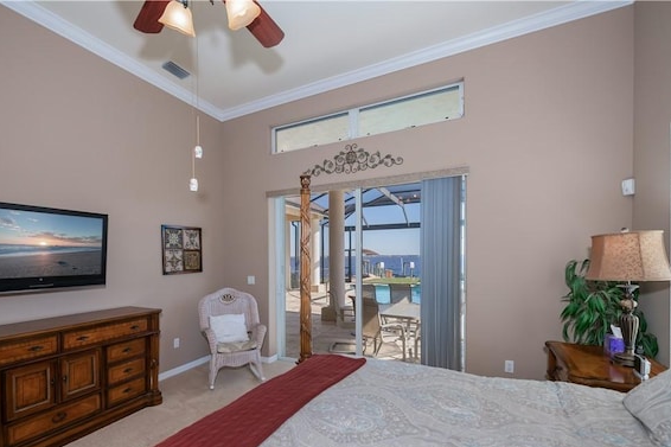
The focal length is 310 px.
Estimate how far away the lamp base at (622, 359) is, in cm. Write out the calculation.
Edges: (610, 357), (634, 361)
Actual size ≈ 15.4 cm
Size in pixels = √((634 − 610)² + (361 − 357)²) = 24 px
Distance from the camera = focal length × actual size ÷ size in pixels = 310 × 15.4 ÷ 24 = 198.9 cm
